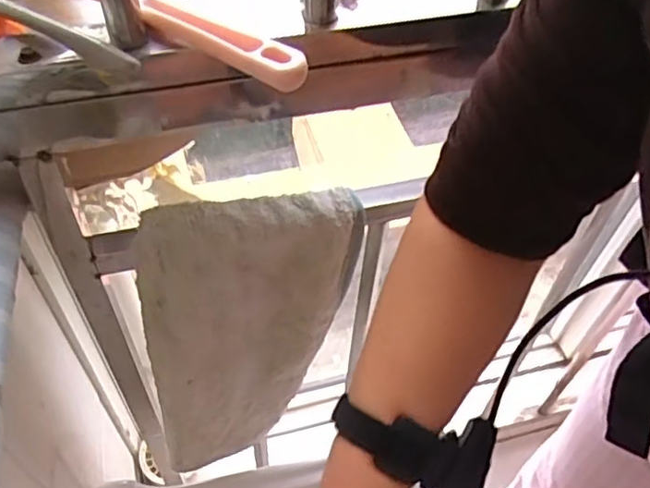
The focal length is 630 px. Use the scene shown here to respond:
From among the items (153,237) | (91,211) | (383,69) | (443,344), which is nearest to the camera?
(443,344)

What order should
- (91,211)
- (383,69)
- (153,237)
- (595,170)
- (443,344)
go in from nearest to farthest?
(595,170) < (443,344) < (383,69) < (153,237) < (91,211)

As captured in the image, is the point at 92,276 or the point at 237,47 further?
the point at 92,276

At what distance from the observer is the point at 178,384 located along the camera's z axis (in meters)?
0.622

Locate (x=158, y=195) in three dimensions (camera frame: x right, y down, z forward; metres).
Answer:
(-0.181, -0.052, 0.679)

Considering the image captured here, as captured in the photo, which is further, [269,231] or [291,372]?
[291,372]

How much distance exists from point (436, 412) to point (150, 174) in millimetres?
409

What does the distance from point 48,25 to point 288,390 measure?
484 mm

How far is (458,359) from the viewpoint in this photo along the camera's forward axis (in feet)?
1.234

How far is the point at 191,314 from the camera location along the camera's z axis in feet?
1.844

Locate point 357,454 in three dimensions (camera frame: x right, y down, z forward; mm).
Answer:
(20, 127, 376)

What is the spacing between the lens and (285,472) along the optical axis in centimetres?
79.1

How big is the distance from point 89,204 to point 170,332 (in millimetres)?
189

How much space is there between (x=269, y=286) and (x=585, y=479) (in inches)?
16.46

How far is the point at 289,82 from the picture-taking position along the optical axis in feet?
1.117

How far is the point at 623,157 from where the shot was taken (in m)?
0.325

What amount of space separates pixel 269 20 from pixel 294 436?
0.809m

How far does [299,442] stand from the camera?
1.130 metres

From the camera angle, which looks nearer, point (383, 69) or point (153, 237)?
point (383, 69)

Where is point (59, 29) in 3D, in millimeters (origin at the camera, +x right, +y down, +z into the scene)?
(-152, -123, 363)

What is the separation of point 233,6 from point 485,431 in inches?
14.67

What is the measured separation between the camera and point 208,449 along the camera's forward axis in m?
0.745

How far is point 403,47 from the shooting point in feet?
1.411
